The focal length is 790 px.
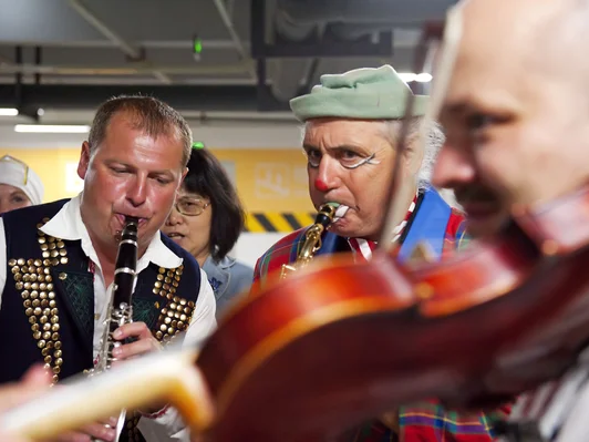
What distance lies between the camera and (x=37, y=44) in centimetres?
762

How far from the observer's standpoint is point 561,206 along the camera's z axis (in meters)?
0.60

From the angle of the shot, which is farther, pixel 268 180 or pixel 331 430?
pixel 268 180

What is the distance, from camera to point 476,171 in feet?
2.30

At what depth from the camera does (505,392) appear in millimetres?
688

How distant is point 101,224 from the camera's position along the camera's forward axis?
2.13m

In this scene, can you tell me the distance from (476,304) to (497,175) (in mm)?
148

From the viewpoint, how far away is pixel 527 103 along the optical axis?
669 millimetres

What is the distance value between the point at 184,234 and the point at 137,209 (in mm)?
1189

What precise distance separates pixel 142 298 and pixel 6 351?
0.39 meters

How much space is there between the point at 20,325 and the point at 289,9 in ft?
10.1

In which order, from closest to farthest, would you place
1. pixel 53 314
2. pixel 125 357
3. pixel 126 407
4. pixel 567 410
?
pixel 126 407 < pixel 567 410 < pixel 125 357 < pixel 53 314

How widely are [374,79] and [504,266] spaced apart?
1.32m

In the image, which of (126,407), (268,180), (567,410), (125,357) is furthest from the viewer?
(268,180)

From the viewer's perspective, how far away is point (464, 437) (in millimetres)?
1417

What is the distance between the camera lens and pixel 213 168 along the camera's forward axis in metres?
3.33

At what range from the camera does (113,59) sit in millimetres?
8549

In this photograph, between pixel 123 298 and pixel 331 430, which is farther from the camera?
pixel 123 298

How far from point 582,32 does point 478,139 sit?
4.8 inches

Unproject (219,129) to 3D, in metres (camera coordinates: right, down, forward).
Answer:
(-0.95, -1.17, 10.03)

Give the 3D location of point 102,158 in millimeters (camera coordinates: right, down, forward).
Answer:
(-521, -168, 2133)

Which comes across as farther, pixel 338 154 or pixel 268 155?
pixel 268 155

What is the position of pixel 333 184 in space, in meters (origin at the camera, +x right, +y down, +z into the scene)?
(0.09, -0.09, 1.89)
